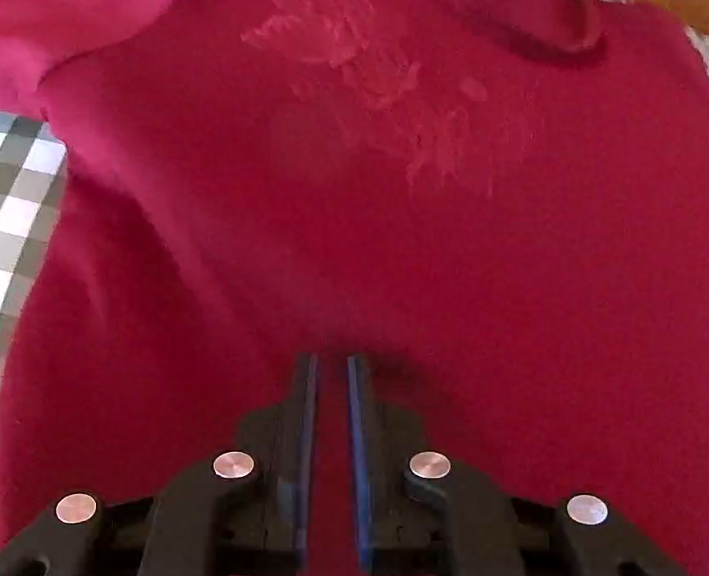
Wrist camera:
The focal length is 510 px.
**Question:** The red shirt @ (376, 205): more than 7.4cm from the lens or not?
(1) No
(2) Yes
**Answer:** (2)

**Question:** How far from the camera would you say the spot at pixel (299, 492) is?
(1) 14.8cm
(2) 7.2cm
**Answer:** (2)

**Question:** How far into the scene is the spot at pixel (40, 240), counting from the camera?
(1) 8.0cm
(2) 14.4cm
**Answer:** (2)

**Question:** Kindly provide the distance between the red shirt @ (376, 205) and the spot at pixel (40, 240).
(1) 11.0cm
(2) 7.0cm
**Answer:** (1)

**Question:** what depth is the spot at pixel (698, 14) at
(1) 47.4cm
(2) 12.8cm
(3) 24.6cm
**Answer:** (1)

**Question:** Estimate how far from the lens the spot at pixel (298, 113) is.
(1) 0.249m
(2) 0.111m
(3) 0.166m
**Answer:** (3)

